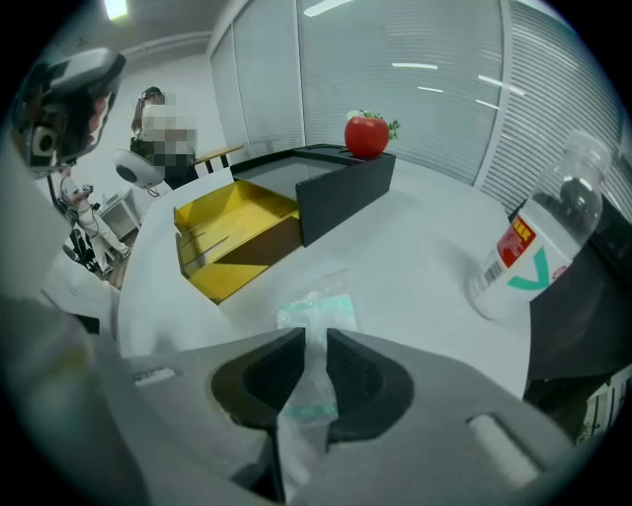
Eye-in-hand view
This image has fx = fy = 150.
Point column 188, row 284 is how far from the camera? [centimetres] 15.1
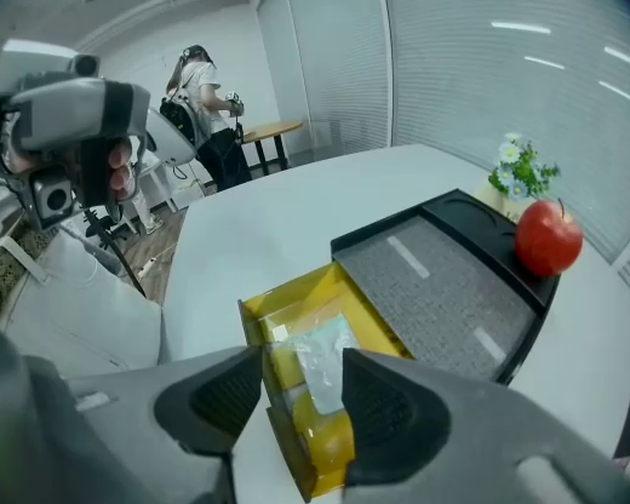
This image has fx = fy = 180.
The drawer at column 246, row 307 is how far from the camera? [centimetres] 19.7
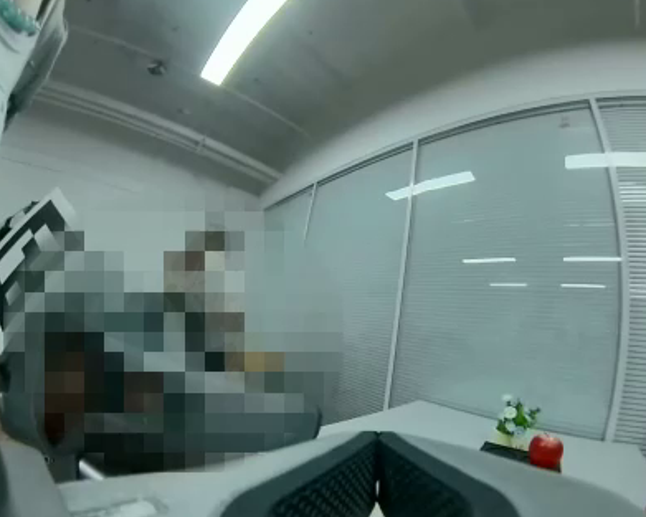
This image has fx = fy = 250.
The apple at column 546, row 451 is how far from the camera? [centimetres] 28.8
